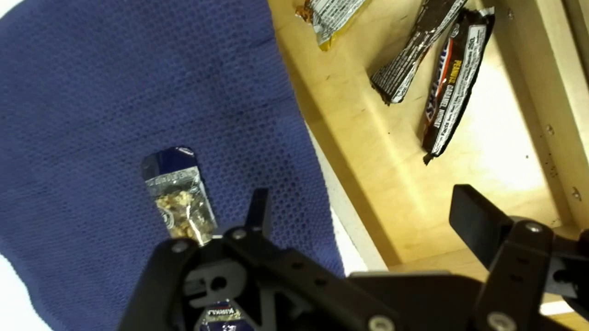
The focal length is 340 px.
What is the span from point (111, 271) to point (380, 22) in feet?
1.094

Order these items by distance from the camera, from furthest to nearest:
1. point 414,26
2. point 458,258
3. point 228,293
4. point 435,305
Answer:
point 458,258
point 414,26
point 228,293
point 435,305

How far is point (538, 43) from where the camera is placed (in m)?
0.225

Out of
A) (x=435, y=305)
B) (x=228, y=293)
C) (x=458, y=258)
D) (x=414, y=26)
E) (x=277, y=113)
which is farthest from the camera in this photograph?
(x=458, y=258)

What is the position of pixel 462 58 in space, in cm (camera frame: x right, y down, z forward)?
(13.8, -8.6, 28.1)

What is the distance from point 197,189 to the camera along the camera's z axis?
23.0cm

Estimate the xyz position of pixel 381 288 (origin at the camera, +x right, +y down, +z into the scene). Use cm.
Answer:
(2.3, 3.4, 9.0)

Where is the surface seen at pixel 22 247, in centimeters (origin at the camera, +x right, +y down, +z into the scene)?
(-26.4, 8.2, 32.3)

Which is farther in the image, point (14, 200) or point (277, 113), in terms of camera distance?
point (14, 200)

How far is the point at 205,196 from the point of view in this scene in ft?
0.767

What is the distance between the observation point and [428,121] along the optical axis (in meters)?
0.317

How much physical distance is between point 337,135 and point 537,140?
18.8cm

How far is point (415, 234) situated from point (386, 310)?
33.9cm

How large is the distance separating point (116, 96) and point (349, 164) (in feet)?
0.776

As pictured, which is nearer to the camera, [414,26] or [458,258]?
[414,26]

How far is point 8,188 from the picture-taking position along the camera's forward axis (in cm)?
29.1

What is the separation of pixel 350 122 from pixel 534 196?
19.7 centimetres

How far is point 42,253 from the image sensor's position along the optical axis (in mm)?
320

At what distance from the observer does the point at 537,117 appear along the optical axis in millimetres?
305

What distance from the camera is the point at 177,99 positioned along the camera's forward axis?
212 millimetres

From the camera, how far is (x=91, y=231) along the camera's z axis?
0.946 feet

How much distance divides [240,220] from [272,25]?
132 mm

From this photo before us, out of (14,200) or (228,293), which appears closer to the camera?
(228,293)
